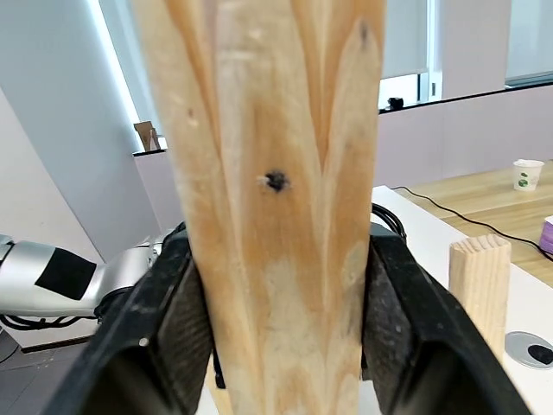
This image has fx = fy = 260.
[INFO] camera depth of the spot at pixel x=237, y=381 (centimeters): 7.8
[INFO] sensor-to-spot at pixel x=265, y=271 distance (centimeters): 6.3
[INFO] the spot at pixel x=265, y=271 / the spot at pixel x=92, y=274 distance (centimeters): 34.4
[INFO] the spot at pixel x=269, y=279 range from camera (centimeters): 6.4
